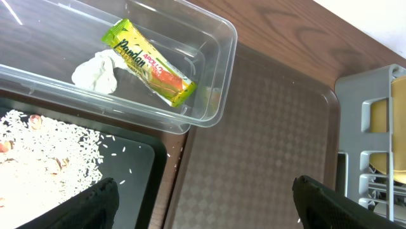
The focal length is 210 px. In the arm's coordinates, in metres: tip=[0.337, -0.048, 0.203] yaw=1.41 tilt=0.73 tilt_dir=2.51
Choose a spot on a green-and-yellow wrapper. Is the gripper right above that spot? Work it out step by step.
Green-and-yellow wrapper: at (149, 63)
Where the gripper would land: (146, 163)
Gap right in the picture ≈ -0.007 m
Gap up in the picture ≈ 0.137 m
Picture right, in the arm's axes = (cos(yaw), sin(yaw)) = (cos(1.41), sin(1.41)) = (0.160, 0.987)
Picture up, in the arm's axes = (-sin(yaw), cos(yaw)) = (-0.987, 0.160)
Move = gap right · picture right + gap up · picture up = -0.007 · (0.160, 0.987) + 0.137 · (-0.987, 0.160) = (-0.136, 0.015) m
Target = tip + move = (0.337, -0.048) + (-0.136, 0.015) = (0.201, -0.033) m
Length of the move = √((-0.136)² + 0.015²) = 0.137 m
Lined up (within 0.02 m)? 0.137 ≥ 0.02, so no
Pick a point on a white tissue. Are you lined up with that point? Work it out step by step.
White tissue: at (96, 71)
Where the gripper would land: (146, 163)
Gap right in the picture ≈ -0.071 m
Gap up in the picture ≈ 0.111 m
Picture right, in the arm's axes = (cos(yaw), sin(yaw)) = (cos(1.41), sin(1.41)) = (0.160, 0.987)
Picture up, in the arm's axes = (-sin(yaw), cos(yaw)) = (-0.987, 0.160)
Move = gap right · picture right + gap up · picture up = -0.071 · (0.160, 0.987) + 0.111 · (-0.987, 0.160) = (-0.121, -0.052) m
Target = tip + move = (0.337, -0.048) + (-0.121, -0.052) = (0.216, -0.100) m
Length of the move = √((-0.121)² + (-0.052)²) = 0.132 m
Lined up (within 0.02 m)? 0.132 ≥ 0.02, so no
